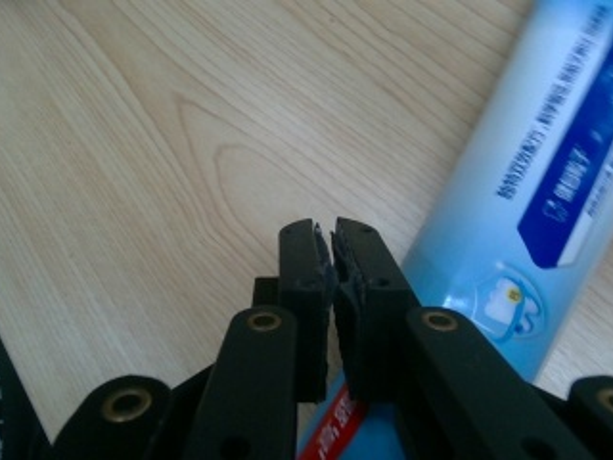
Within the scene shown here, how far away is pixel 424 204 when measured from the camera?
0.437 ft

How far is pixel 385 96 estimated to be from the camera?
0.147 metres

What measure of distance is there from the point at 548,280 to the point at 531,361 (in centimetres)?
2.6

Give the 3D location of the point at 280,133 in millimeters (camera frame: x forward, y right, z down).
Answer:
(148, -9, -35)

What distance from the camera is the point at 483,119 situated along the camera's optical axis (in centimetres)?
12.4

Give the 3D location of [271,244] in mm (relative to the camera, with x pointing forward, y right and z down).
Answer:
(135, -12, 5)

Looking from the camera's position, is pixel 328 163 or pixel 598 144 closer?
pixel 598 144

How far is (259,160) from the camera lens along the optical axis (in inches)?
5.75

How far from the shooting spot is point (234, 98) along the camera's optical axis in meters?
0.156

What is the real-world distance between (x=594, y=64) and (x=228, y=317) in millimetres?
125

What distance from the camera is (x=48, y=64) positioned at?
0.577 ft

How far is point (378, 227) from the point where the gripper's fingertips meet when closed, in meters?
0.028

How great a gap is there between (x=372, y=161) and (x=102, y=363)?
0.109m

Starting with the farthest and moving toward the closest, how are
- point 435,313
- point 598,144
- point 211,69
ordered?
point 211,69
point 598,144
point 435,313

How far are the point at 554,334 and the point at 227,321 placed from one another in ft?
0.292

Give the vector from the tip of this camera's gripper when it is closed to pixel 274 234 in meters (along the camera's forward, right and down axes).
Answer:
(0.024, -0.014, -0.005)

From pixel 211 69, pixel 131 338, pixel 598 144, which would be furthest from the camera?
pixel 211 69

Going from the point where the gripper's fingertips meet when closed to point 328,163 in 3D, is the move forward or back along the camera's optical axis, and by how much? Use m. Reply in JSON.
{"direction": "forward", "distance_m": 0.029}

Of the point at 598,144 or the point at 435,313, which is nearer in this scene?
the point at 435,313

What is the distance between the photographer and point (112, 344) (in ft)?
0.432

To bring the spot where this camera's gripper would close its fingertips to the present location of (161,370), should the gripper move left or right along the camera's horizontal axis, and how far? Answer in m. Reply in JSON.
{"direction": "left", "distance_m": 0.049}

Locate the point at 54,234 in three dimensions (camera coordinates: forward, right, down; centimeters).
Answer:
(14.8, -9.2, 0.2)

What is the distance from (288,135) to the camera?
0.485 feet

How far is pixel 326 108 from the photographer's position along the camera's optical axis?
14.9 centimetres

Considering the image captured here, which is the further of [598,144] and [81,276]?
[81,276]

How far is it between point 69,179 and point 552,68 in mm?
164
